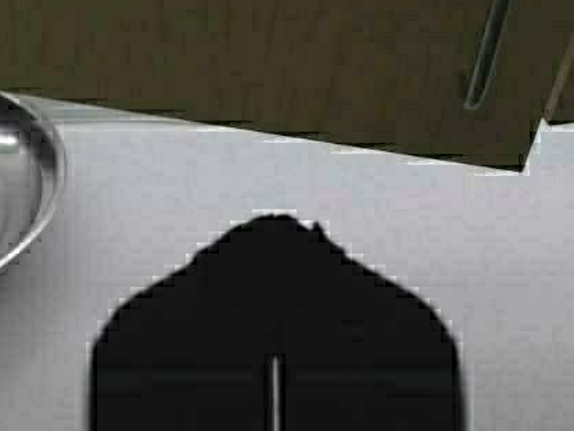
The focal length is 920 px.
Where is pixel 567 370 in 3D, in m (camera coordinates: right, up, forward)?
(0.240, -0.133, 0.787)

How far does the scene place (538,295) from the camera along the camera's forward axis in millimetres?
846

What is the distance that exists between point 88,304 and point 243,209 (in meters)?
0.183

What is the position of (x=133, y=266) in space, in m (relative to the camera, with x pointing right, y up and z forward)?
(-0.142, -0.047, 0.855)

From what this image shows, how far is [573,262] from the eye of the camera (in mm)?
878

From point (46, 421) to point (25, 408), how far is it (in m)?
0.022

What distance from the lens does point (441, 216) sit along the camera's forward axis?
91.6 centimetres

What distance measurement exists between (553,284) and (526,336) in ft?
0.234

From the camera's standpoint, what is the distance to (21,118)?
0.914 metres

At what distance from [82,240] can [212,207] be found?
5.14 inches

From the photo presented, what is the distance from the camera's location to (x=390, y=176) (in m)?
0.955

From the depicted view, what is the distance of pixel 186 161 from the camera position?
96.3cm

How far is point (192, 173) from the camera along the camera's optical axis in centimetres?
94.9

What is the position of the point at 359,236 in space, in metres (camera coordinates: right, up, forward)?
(0.070, -0.020, 0.894)

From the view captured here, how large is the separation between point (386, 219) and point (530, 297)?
6.22 inches

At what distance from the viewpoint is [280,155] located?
3.193 ft

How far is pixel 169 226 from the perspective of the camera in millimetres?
894

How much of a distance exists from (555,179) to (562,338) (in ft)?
0.699
